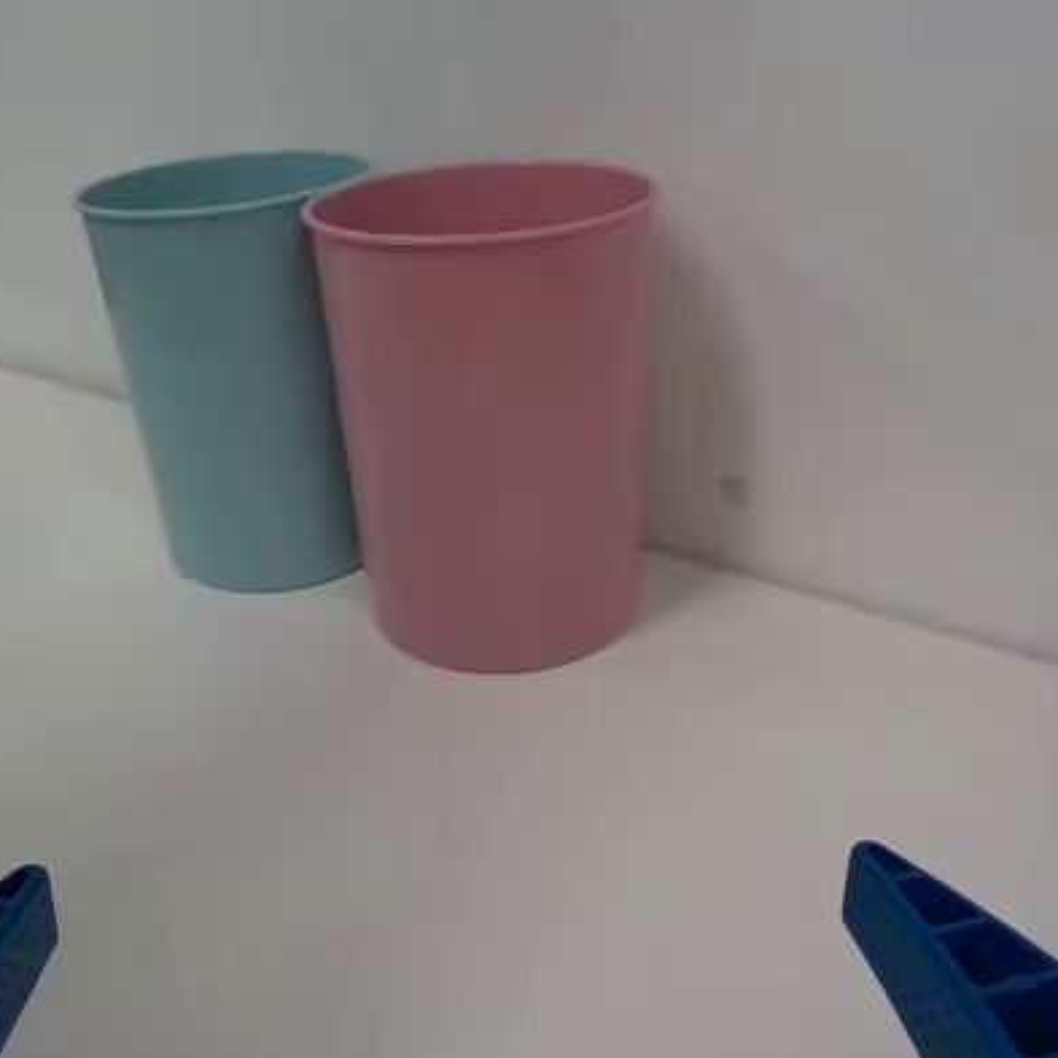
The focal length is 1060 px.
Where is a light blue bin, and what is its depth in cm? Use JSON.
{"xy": [227, 391], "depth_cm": 55.4}
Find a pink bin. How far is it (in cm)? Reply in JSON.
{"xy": [496, 429], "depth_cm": 46.9}
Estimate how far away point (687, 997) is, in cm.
36.7
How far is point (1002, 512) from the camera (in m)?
0.50
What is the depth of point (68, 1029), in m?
0.38
